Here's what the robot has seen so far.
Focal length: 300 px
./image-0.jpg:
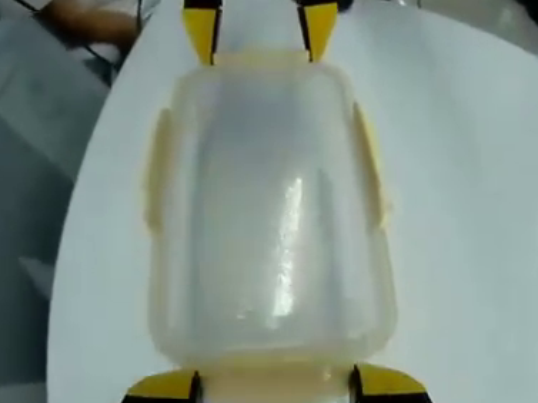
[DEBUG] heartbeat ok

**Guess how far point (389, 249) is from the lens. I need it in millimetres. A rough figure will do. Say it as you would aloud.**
two hundred thirty-four millimetres

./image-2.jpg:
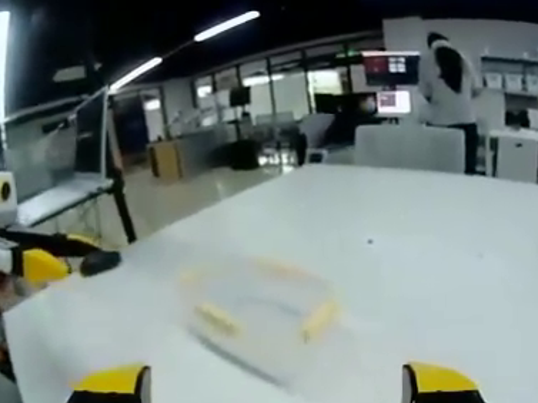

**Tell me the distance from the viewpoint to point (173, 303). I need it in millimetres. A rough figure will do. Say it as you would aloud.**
four hundred twenty-seven millimetres

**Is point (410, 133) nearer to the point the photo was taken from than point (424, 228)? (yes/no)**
no

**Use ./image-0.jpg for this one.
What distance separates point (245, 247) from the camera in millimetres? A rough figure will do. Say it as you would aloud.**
one hundred eighty-three millimetres

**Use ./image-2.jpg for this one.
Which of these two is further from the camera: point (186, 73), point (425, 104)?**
point (186, 73)

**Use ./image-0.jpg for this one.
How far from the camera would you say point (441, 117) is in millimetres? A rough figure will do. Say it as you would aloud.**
three hundred one millimetres

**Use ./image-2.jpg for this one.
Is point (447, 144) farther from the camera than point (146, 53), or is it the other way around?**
point (146, 53)

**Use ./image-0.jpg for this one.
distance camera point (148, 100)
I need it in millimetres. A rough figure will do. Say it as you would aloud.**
three hundred one millimetres

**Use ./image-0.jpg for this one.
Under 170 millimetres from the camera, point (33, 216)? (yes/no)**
no

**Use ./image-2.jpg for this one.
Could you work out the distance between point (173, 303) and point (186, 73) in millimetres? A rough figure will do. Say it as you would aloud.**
six thousand four millimetres

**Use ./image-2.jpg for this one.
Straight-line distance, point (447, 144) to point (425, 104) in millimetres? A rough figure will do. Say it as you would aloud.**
one thousand six hundred eighty-six millimetres

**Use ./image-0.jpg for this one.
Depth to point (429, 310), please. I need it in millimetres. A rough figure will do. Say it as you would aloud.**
two hundred twelve millimetres

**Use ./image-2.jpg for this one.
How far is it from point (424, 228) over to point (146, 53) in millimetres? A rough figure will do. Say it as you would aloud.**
five thousand six hundred forty-nine millimetres

